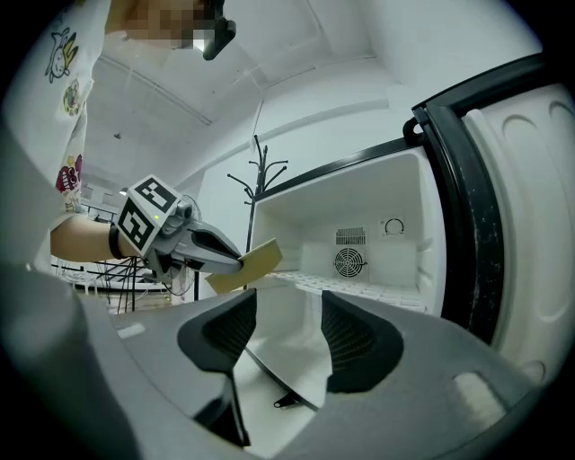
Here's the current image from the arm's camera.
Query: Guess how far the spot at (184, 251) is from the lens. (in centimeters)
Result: Roughly 15.4 centimeters
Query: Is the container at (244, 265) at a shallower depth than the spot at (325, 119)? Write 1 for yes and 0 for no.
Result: 1
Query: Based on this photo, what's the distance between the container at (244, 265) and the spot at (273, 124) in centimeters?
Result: Roughly 132.7 centimeters
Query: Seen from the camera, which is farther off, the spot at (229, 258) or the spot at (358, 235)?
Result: The spot at (358, 235)
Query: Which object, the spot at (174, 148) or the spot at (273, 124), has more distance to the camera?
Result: The spot at (174, 148)
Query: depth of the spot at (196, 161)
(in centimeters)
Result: Roughly 187.4 centimeters
